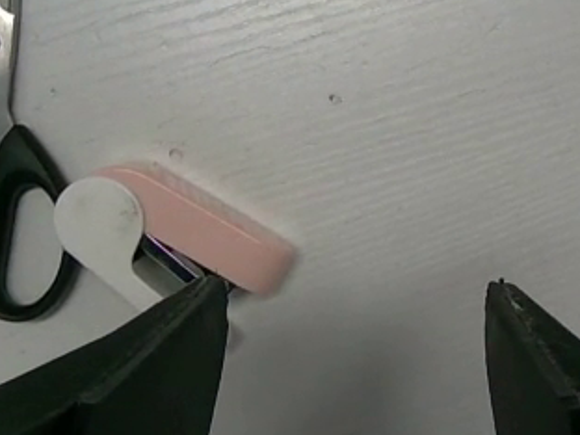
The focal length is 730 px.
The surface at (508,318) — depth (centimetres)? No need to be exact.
About 11 centimeters

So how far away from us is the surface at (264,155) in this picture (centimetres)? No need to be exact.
About 24 centimeters

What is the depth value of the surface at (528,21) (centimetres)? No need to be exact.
About 23 centimeters

